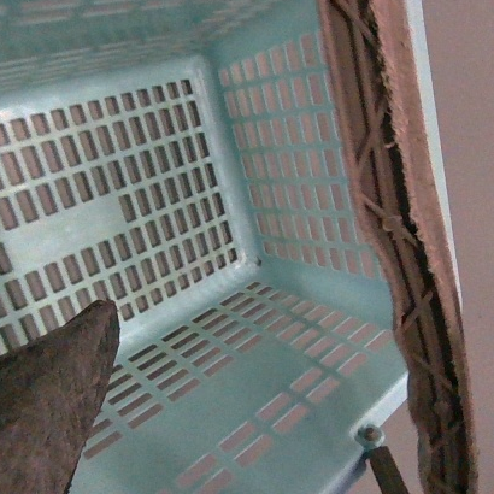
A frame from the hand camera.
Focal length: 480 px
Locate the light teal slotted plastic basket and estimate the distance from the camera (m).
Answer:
[287, 133], 0.369 metres
